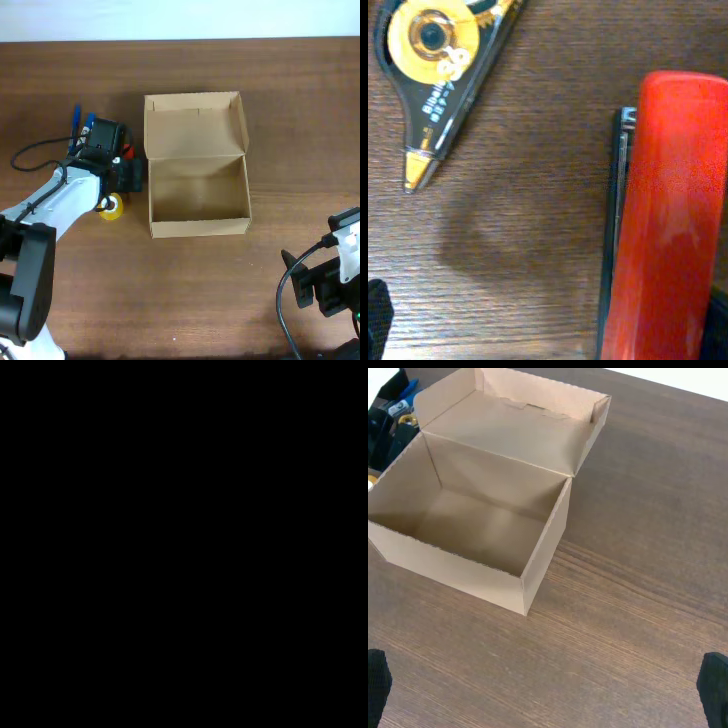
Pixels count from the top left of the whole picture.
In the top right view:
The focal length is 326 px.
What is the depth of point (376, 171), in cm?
11.8
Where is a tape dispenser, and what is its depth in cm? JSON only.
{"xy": [444, 65], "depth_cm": 10.4}
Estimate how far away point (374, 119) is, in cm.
11.8
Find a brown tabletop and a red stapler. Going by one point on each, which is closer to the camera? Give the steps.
Brown tabletop: at (509, 230), depth ~ 11.7 cm
Red stapler: at (671, 209), depth ~ 7.2 cm
Compare the depths: 7.2 < 11.7
Closer to the camera: red stapler
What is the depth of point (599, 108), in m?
0.116
